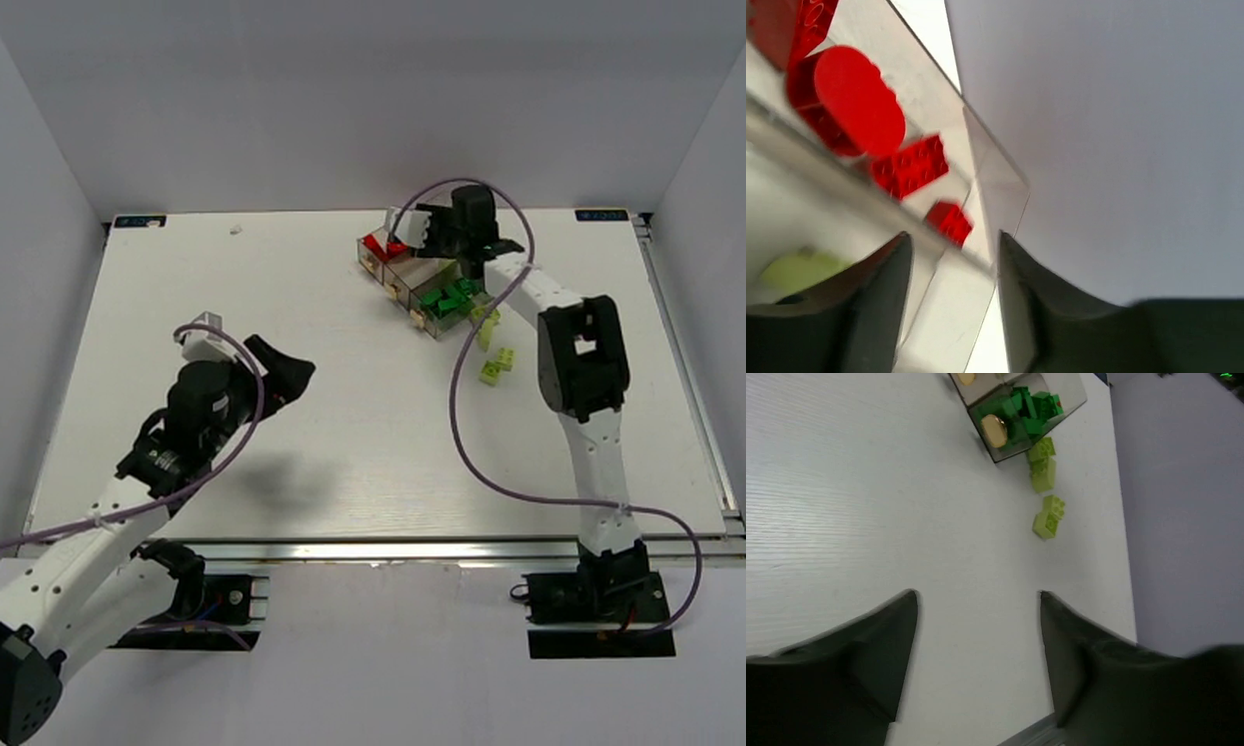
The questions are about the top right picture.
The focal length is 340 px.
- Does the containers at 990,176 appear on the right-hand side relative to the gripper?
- yes
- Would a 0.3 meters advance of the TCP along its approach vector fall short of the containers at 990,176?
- no
